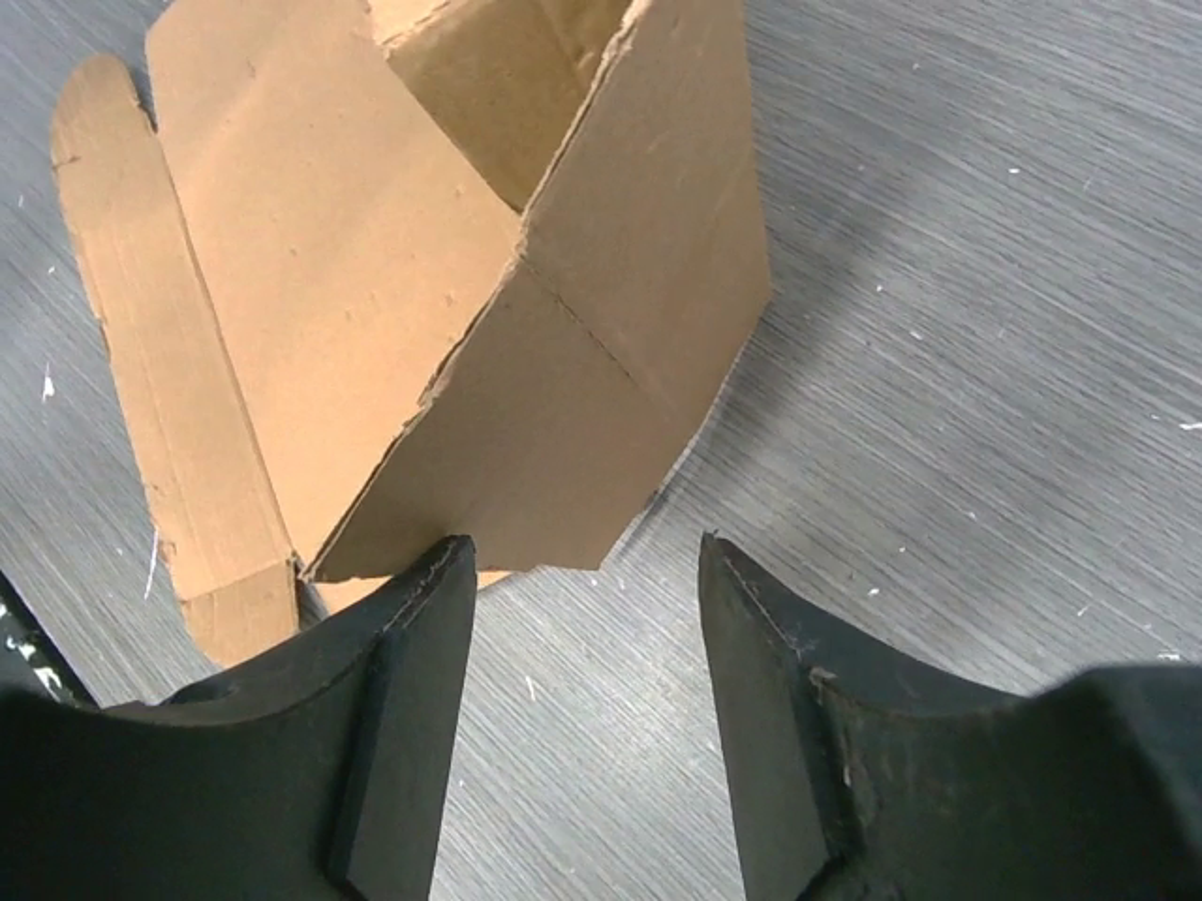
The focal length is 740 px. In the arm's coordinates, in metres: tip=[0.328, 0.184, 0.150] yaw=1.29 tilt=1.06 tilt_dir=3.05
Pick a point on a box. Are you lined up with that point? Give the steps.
Box: at (564, 338)
Spot straight below the gripper: (700, 559)
Error right in the picture ≈ 0.002 m
Error up in the picture ≈ 0.038 m
Picture right, in the arm's axes = (cos(yaw), sin(yaw)) = (cos(1.29), sin(1.29)) = (0.277, 0.961)
Picture up, in the arm's axes = (-sin(yaw), cos(yaw)) = (-0.961, 0.277)
Move = error right × picture right + error up × picture up = 0.002 × (0.277, 0.961) + 0.038 × (-0.961, 0.277) = (-0.036, 0.012) m
New position = tip + move = (0.328, 0.184) + (-0.036, 0.012) = (0.292, 0.196) m
Length of the move = √((-0.036)² + 0.012²) = 0.038 m
Lined up (within 0.02 m)? 0.038 ≥ 0.02, so no
